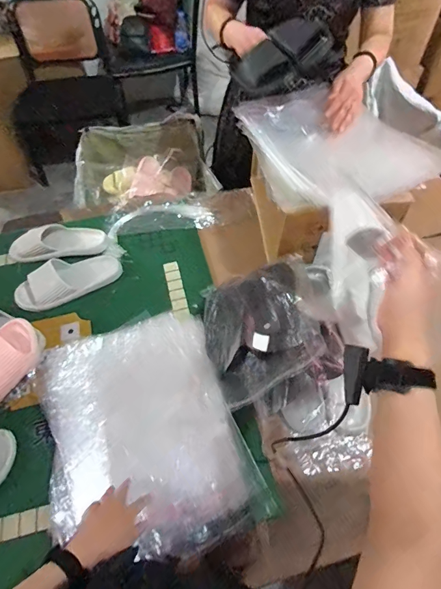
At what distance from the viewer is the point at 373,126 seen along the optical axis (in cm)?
83.6

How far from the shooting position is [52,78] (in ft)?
6.117

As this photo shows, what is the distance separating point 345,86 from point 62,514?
1.030 meters

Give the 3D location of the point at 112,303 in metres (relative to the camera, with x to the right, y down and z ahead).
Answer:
(-0.264, 0.023, 0.916)

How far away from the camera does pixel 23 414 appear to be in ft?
2.547

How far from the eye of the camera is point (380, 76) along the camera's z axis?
1.232m

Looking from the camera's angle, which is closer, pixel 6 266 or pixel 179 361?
pixel 179 361

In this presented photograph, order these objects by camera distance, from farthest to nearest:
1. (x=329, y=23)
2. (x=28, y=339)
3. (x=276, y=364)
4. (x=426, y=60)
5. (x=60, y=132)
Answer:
(x=60, y=132) → (x=426, y=60) → (x=329, y=23) → (x=28, y=339) → (x=276, y=364)

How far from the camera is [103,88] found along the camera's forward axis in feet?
6.459

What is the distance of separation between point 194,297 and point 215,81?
1811mm

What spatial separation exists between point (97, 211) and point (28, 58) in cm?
126.2

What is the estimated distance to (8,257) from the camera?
3.231 ft

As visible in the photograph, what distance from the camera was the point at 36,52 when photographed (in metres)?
1.777

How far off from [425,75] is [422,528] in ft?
6.925

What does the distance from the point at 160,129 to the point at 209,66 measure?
1.148 meters

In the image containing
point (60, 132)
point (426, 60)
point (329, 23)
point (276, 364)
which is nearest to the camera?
point (276, 364)

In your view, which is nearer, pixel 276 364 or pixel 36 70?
pixel 276 364

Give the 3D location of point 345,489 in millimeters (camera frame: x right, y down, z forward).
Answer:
(235, 365, 701)

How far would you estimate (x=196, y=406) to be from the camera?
0.740 metres

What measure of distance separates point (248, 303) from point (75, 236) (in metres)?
0.533

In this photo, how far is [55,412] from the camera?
0.729 meters

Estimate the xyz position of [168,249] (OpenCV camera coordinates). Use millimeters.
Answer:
(-139, -120, 1007)

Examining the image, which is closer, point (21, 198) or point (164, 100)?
point (21, 198)
